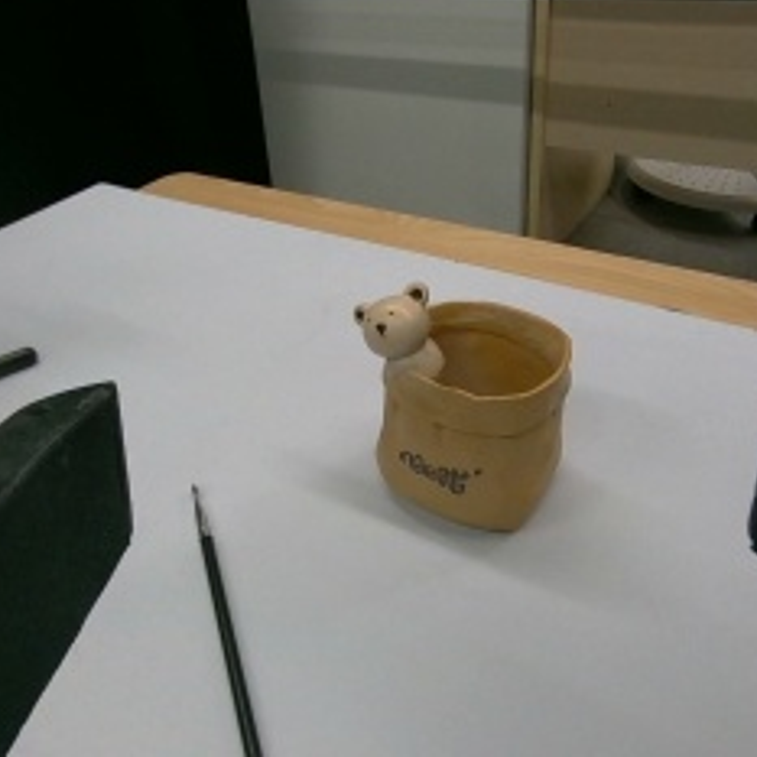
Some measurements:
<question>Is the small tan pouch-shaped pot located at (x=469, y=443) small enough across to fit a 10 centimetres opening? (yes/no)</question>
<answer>yes</answer>
